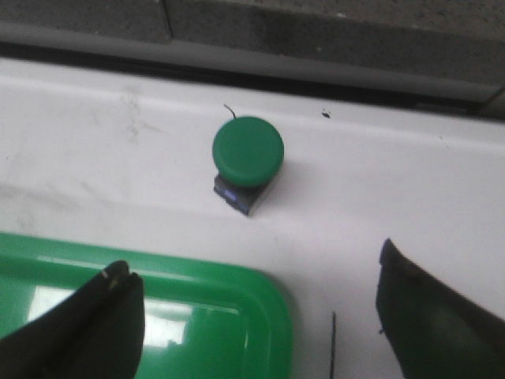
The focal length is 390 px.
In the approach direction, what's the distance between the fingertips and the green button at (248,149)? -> 0.099 m
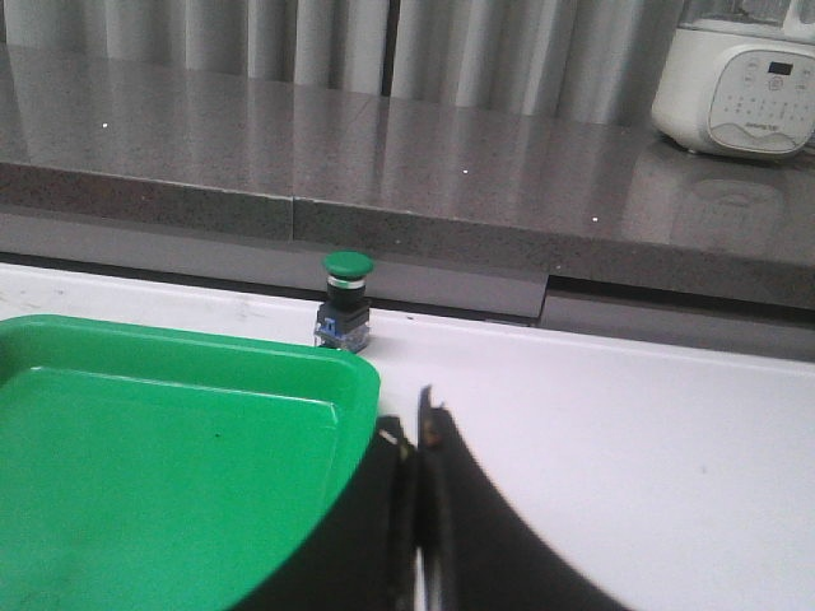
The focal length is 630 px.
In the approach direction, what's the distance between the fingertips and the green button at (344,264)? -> 0.340 m
